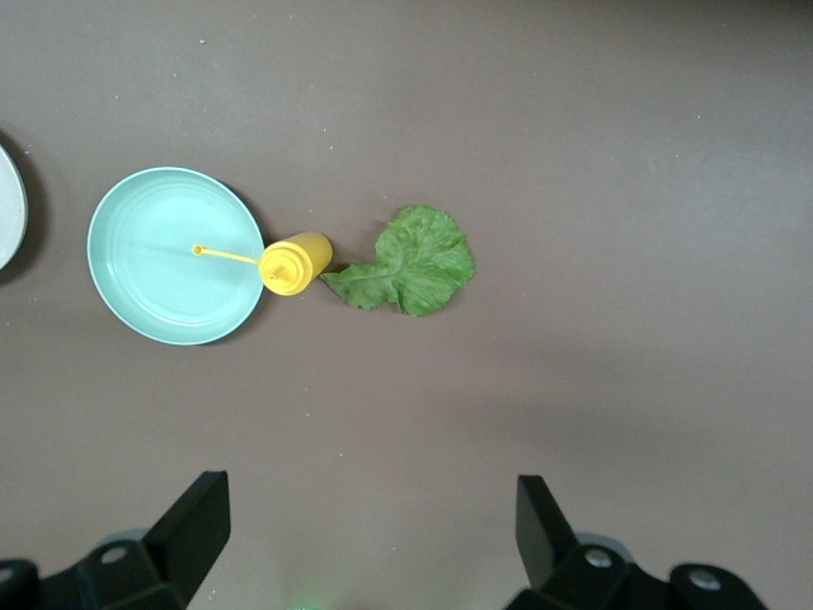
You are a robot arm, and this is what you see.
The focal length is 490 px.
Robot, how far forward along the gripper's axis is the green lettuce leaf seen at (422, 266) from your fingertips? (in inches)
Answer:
Around 15.8 in forward.
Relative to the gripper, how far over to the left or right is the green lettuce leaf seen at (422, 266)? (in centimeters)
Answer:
2.9 cm right.
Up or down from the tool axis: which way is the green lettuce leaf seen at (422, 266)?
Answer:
Go up.
